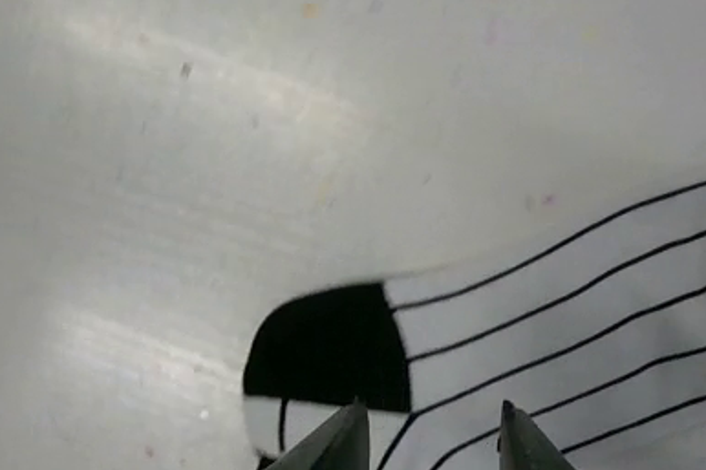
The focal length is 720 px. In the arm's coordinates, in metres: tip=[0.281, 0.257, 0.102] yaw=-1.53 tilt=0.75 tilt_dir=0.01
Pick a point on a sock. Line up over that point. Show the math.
Sock: pixel (639, 322)
Spot straight below the gripper: (437, 356)
Error right in the image ≈ 0.069 m
Error up in the image ≈ 0.010 m
Image right, in the arm's axes = (cos(yaw), sin(yaw)) = (cos(-1.53), sin(-1.53)) = (0.041, -0.999)
Image up, in the arm's axes = (-sin(yaw), cos(yaw)) = (0.999, 0.041)
Move = error right · image right + error up · image up = 0.069 · (0.041, -0.999) + 0.010 · (0.999, 0.041) = (0.013, -0.069) m
Target = tip + move = (0.281, 0.257) + (0.013, -0.069) = (0.294, 0.188) m
Distance to move = √(0.013² + (-0.069)²) = 0.070 m
Lined up to begin with (within 0.02 m)? 0.070 ≥ 0.02, so no
